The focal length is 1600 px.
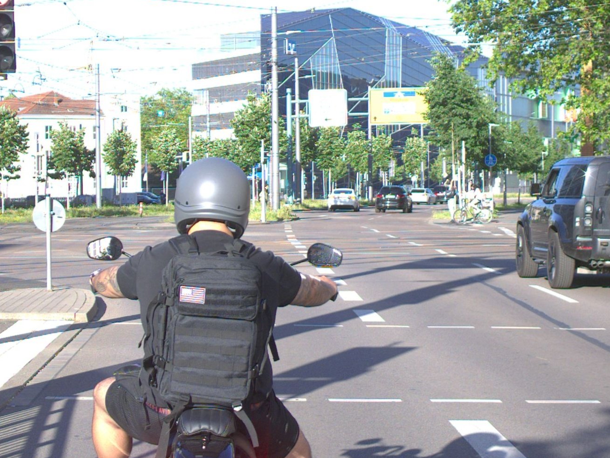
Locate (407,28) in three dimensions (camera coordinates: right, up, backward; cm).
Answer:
(276, 538, -4335)

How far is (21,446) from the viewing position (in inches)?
363

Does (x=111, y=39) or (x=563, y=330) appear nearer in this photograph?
(x=563, y=330)

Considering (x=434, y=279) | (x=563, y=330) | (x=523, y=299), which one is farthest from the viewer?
(x=434, y=279)

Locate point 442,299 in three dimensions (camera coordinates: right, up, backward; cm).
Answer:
(179, -91, -2101)

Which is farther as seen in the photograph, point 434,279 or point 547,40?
point 547,40

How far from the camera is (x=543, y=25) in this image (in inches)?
2691

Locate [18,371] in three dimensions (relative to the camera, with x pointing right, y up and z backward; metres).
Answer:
(-2.28, -1.13, -12.72)

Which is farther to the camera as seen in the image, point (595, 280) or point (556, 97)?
point (556, 97)

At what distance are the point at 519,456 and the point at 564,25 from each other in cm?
5773

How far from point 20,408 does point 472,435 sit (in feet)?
10.1

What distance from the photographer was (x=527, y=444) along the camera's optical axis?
31.2 ft

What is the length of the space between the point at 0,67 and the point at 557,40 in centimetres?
5860

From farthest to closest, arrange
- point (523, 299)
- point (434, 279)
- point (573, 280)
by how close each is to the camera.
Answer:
point (434, 279)
point (573, 280)
point (523, 299)

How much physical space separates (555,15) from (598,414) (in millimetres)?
58082

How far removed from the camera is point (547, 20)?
6942 cm

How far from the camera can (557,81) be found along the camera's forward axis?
2760 inches

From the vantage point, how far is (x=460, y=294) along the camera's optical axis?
854 inches

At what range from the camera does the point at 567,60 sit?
215 ft

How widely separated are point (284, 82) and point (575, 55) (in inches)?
583

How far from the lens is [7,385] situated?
38.8 feet

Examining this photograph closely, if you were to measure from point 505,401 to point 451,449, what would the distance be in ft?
7.01

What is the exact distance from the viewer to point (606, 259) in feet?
72.5
